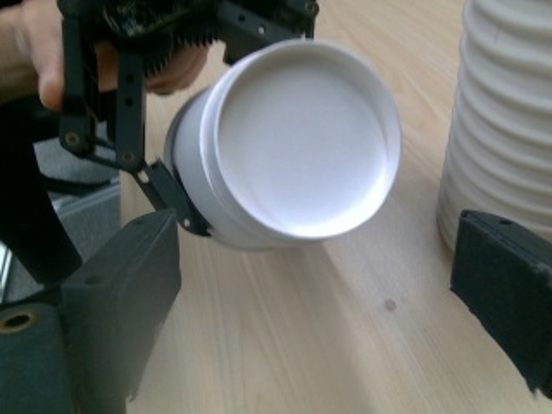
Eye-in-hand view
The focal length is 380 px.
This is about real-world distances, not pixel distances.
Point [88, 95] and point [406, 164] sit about 20 cm from each other.
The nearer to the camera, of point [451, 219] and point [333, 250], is point [451, 219].
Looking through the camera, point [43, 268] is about 44 cm away.
